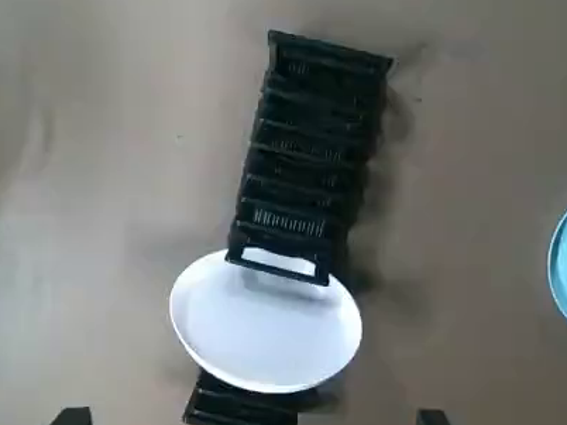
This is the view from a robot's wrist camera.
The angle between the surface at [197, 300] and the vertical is 24°.
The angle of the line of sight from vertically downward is 6°.
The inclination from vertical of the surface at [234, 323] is 18°.
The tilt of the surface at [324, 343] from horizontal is 75°.
